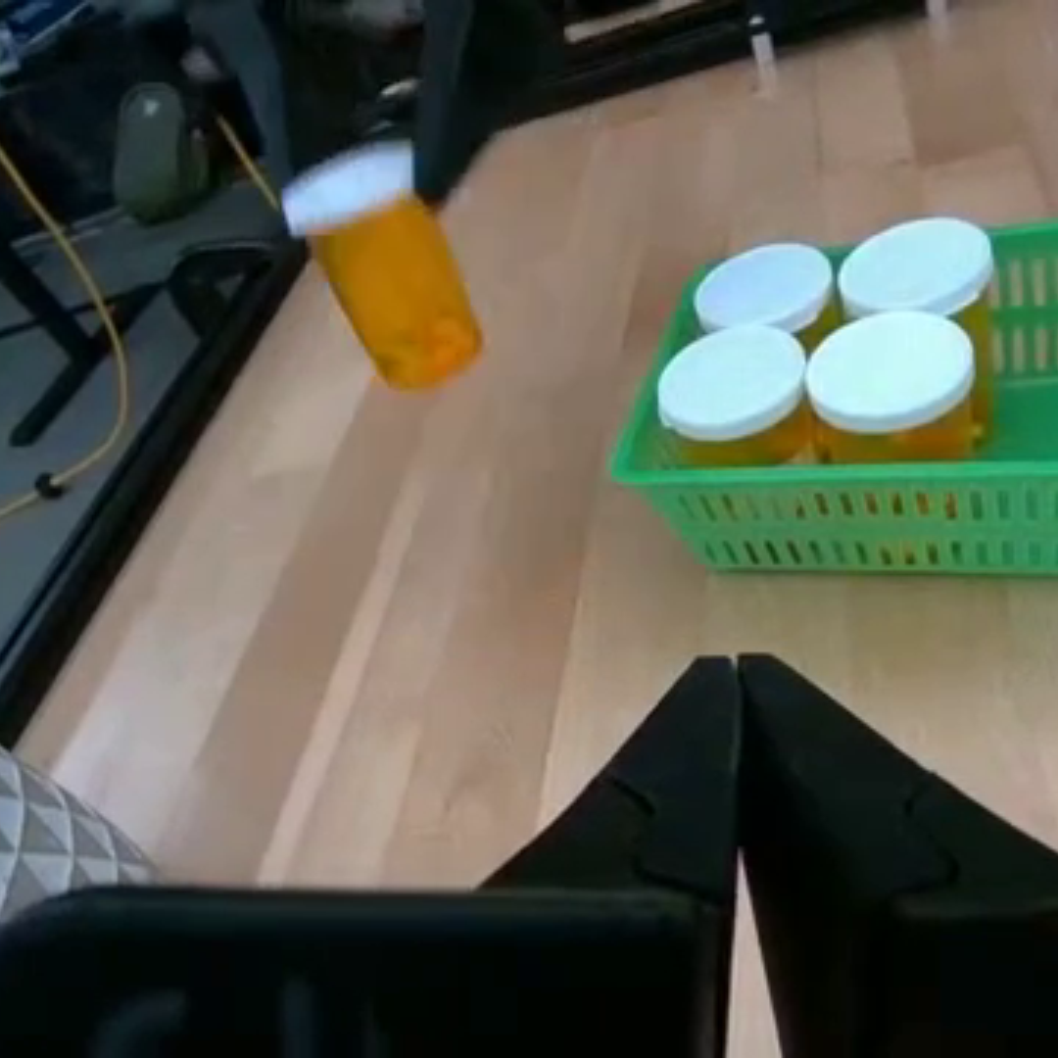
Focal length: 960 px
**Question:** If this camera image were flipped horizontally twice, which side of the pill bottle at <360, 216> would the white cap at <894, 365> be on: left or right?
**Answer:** right

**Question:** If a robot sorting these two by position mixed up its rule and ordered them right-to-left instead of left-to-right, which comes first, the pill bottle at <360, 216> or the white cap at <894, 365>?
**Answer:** the white cap

